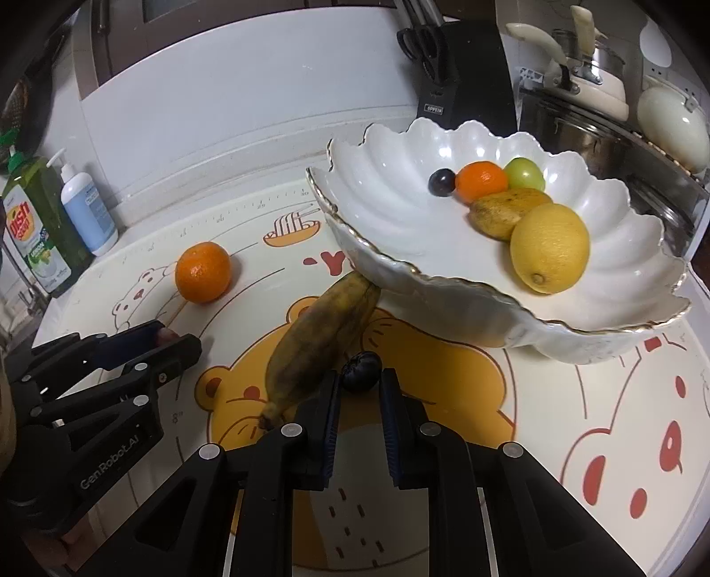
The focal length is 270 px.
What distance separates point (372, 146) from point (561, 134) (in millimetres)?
355

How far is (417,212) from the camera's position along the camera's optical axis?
220 mm

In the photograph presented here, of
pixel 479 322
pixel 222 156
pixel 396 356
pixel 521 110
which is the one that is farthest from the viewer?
pixel 521 110

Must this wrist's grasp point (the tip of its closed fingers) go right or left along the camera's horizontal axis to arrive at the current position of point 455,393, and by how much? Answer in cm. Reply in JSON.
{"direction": "right", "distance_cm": 4.7}

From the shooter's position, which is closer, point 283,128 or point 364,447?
point 364,447

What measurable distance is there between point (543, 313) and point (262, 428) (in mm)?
173

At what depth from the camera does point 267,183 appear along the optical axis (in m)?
0.314

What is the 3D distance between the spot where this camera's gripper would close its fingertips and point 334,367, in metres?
0.015

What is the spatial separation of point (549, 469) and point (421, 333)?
0.348 ft

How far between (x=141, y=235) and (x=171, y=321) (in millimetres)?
220

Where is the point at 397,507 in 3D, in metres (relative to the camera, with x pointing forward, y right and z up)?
(0.094, 0.017, -0.087)

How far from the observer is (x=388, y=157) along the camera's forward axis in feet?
0.752

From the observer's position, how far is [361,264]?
121 mm

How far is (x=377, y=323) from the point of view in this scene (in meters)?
0.160

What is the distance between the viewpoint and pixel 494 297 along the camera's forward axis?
0.231 feet

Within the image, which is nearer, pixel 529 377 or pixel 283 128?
pixel 529 377

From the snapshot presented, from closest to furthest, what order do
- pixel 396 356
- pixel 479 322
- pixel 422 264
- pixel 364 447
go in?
1. pixel 479 322
2. pixel 364 447
3. pixel 396 356
4. pixel 422 264

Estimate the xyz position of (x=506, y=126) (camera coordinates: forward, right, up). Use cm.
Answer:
(31.0, 22.8, 27.6)

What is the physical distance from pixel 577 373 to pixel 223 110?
477 mm

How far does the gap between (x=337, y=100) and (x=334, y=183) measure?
0.913ft

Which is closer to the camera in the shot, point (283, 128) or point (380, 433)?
point (380, 433)

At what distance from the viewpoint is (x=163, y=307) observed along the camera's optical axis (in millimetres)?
185

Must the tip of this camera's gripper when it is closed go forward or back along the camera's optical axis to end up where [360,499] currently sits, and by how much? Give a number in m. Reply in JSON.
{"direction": "back", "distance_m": 0.032}

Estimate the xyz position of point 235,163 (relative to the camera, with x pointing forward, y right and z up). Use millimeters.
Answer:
(332, -180, 207)

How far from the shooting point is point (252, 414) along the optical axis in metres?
0.127

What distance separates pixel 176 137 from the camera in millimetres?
273

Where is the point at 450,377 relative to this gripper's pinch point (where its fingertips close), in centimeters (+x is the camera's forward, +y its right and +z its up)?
(0.4, 4.6, -0.1)
